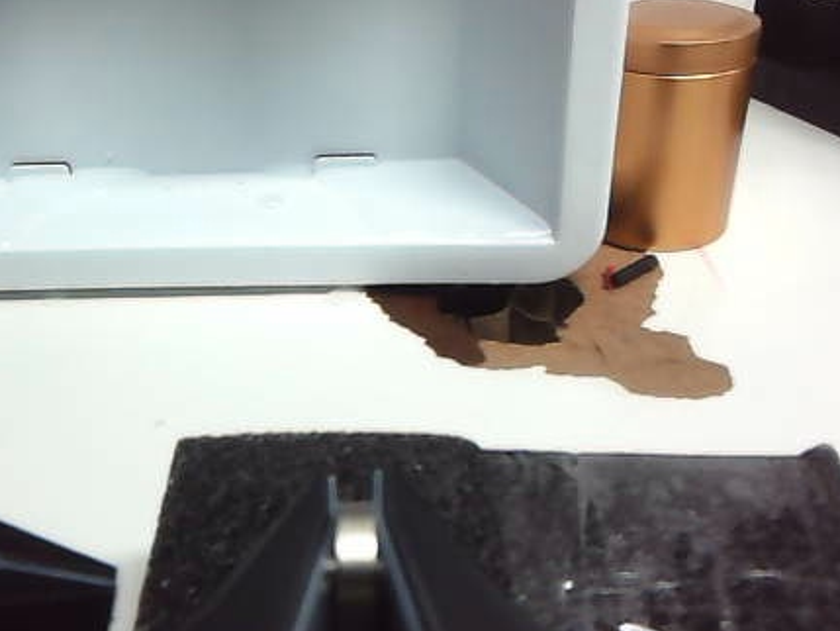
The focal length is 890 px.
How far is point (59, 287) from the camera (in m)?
0.26
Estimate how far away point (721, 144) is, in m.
0.25
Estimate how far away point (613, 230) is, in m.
0.27
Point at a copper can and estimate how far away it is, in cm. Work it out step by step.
Position in the image: (690, 46)
Edges: (669, 250), (697, 1)
Size in pixels = sqrt((697 - 669)^2 + (250 - 1)^2) = 251 px
Actual size ≈ 7.3 cm
Distance from the camera = focal length * actual size / size in pixels = 890 * 7.3 / 251 = 25.9 cm
